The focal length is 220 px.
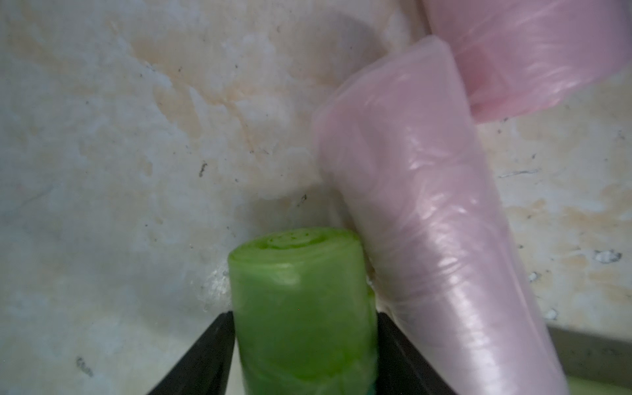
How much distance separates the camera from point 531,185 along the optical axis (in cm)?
11.4

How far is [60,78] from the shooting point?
100 millimetres

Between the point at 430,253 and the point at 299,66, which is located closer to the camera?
the point at 430,253

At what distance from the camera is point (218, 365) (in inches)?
3.06

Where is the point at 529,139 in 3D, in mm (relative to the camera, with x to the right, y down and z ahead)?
(115, -29, 113)

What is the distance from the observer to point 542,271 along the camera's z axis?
11.6cm

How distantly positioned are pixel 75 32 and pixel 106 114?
0.04 metres

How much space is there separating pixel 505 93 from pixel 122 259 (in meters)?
0.17

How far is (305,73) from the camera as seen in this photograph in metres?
0.10

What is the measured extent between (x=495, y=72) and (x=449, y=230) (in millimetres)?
57

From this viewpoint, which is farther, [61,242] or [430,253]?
[61,242]

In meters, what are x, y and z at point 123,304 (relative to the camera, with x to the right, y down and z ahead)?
(-0.087, 0.047, 0.105)

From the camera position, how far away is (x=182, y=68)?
0.334ft

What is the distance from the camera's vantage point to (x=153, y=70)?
10.1 cm

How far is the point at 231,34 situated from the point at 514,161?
0.498ft

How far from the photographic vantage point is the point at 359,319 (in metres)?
0.07

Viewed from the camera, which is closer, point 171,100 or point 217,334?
point 217,334
